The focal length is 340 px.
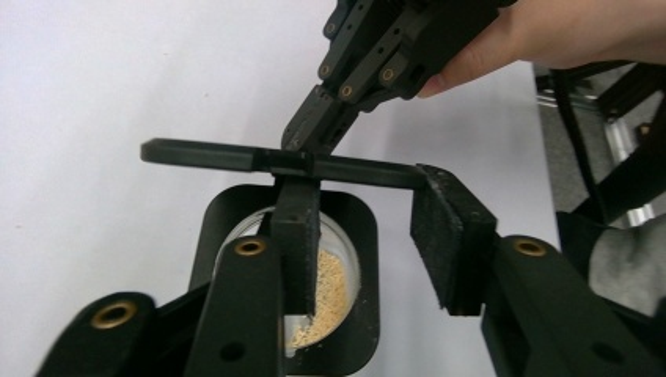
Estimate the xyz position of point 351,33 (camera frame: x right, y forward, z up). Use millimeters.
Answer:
(9, 168, 76)

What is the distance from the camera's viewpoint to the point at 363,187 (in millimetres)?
249

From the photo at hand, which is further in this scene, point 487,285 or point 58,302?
point 58,302

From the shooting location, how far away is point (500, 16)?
0.153 meters

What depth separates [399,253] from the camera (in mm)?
230

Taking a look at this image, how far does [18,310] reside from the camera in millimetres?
190

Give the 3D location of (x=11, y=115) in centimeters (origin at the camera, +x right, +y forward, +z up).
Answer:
(-23.1, 24.4, 5.3)

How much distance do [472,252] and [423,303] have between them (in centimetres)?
15.5

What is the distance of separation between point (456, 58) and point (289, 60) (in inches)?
6.74

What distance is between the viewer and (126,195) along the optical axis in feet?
0.743

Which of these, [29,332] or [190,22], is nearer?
[29,332]

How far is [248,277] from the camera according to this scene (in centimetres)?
6.4

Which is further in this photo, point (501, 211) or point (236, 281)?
point (501, 211)

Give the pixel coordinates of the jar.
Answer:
(330,289)

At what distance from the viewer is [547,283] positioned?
0.201ft

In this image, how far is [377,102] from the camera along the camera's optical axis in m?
0.169

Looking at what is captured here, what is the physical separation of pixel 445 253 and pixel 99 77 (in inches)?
11.72

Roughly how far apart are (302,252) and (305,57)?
255 millimetres
